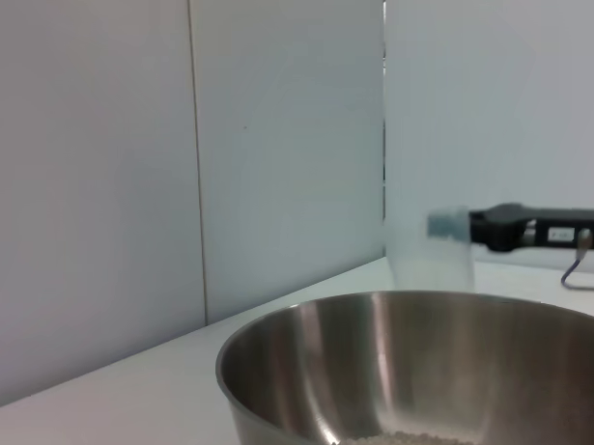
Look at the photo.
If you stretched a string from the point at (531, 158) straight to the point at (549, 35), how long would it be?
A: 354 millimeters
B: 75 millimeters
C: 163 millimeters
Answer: C
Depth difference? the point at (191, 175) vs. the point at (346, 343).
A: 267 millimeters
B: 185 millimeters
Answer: A
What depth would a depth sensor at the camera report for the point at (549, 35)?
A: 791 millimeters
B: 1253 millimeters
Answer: A
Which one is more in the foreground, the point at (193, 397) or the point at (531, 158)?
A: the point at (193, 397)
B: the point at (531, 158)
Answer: A
